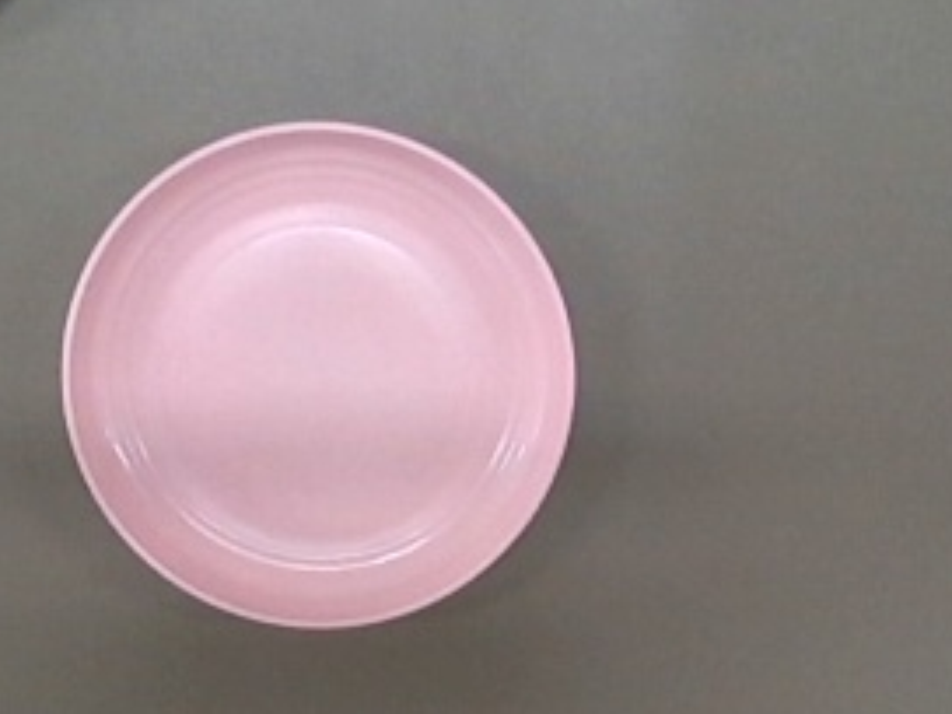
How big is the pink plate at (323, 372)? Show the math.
Physical span: about 19.9 cm
Opposite edges: (61, 376), (575, 376)
Span in pixels = 575 - 61 = 514 px
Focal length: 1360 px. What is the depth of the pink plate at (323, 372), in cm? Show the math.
Depth = focal length * physical span / span in pixels = 1360 * 19.9 / 514 = 52.7 cm
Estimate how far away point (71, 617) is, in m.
0.571
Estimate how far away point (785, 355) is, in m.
0.554
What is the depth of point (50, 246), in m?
0.541
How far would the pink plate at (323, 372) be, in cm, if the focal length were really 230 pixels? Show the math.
Depth = focal length * physical span / span in pixels = 230 * 19.9 / 514 = 8.9 cm
